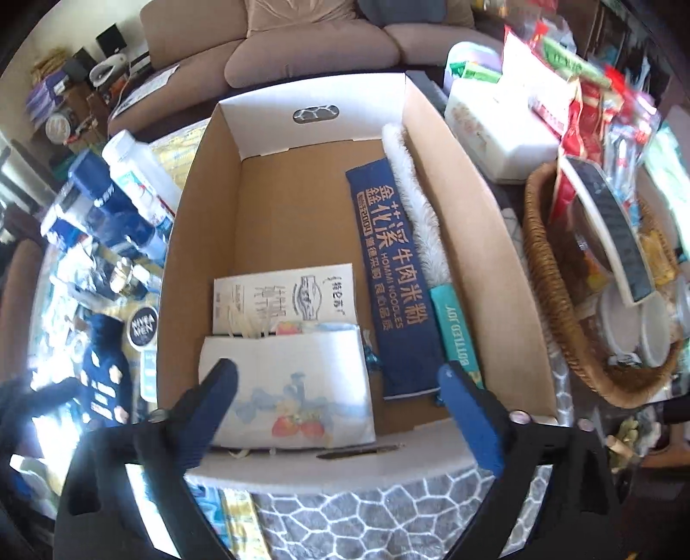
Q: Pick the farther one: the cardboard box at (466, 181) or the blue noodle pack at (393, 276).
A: the blue noodle pack
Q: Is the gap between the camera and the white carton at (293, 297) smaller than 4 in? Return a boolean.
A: false
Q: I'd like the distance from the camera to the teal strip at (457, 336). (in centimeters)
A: 21.9 cm
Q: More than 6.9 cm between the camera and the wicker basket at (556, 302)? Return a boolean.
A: true
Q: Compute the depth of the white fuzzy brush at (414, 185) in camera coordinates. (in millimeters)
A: 272 mm
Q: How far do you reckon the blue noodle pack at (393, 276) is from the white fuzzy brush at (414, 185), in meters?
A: 0.110 m
